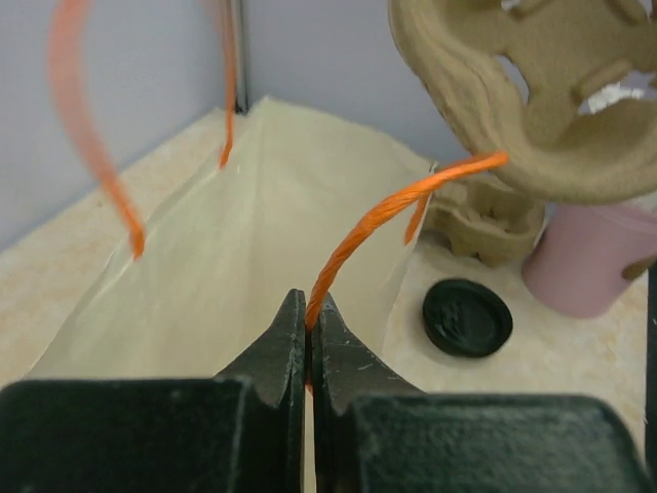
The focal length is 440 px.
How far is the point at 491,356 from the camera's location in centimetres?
47.0

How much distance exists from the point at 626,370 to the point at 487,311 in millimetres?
151

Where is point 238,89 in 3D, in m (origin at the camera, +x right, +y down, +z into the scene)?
(-0.169, -0.292, 0.820)

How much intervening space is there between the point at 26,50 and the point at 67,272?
0.251 m

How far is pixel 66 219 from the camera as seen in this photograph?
22.36 inches

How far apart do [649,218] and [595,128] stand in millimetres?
330

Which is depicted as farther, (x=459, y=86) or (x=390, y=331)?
(x=390, y=331)

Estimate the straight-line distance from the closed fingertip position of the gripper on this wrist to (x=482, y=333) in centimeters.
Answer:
36.8

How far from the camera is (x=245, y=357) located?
0.092 metres

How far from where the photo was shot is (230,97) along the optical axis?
31.48 inches

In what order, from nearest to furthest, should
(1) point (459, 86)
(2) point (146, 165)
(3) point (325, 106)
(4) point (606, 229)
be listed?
(1) point (459, 86) → (4) point (606, 229) → (2) point (146, 165) → (3) point (325, 106)

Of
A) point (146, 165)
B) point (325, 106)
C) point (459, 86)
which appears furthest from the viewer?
point (325, 106)

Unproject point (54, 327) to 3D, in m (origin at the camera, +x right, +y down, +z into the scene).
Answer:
(-0.290, 0.085, 0.454)

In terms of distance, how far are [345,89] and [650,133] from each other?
660 millimetres

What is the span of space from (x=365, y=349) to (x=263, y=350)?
2.2 centimetres

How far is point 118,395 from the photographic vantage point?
0.109 feet

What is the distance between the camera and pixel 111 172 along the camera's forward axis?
0.614 metres

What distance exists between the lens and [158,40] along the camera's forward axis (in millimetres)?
629

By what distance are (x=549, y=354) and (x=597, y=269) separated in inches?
3.99

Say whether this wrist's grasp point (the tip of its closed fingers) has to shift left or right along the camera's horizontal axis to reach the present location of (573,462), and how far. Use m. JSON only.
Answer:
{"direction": "right", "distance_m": 0.023}

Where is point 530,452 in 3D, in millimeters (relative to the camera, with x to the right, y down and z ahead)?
(14, 14, 31)

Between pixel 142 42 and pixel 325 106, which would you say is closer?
pixel 142 42

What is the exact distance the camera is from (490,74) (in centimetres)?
13.6

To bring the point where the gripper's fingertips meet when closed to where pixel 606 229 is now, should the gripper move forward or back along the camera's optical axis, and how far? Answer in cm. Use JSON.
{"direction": "forward", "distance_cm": 28.5}

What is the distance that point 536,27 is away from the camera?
0.515 ft

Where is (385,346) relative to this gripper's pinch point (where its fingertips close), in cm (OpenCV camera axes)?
(6.6, 8.6, 32.1)

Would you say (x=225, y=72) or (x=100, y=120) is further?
(x=225, y=72)
